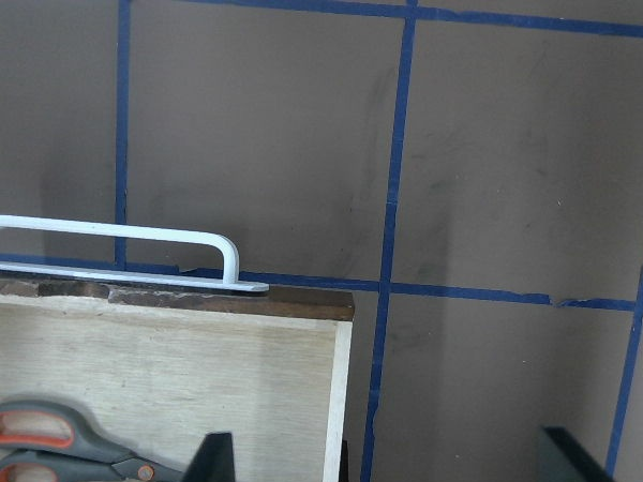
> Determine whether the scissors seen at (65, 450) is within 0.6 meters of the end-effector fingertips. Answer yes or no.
Yes
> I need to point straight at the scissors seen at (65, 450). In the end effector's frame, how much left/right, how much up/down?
Left by 0.207 meters, down by 0.093 meters
